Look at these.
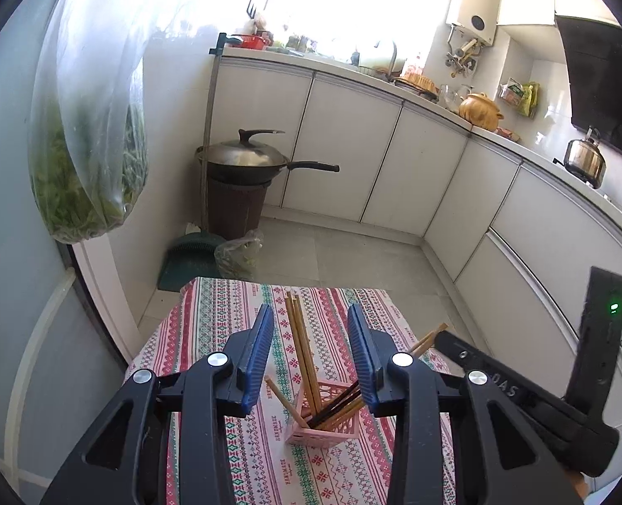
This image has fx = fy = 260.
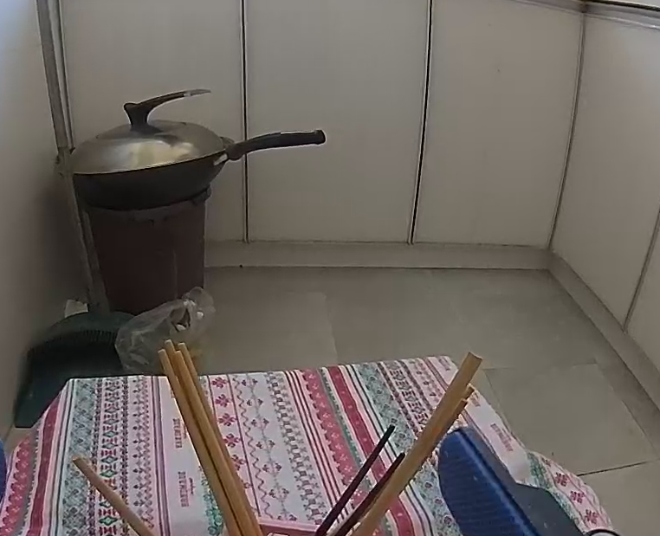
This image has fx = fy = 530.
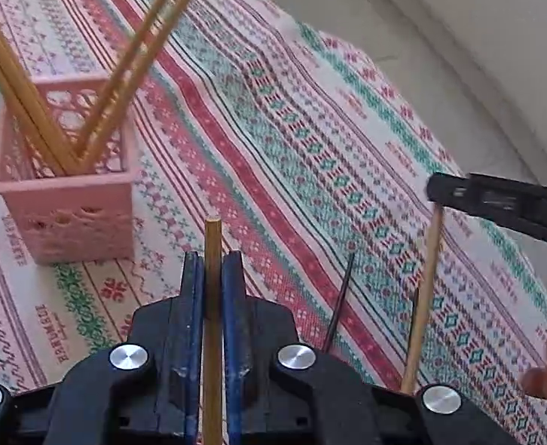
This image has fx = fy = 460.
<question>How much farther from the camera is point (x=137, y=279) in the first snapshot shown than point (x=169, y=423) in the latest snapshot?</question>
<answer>513 millimeters</answer>
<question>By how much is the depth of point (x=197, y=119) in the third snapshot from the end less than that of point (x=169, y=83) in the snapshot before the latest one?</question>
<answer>247 millimeters</answer>
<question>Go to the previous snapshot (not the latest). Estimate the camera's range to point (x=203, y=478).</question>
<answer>Roughly 433 millimeters</answer>
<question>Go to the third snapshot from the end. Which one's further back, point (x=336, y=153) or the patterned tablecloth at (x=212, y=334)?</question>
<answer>Point (x=336, y=153)</answer>
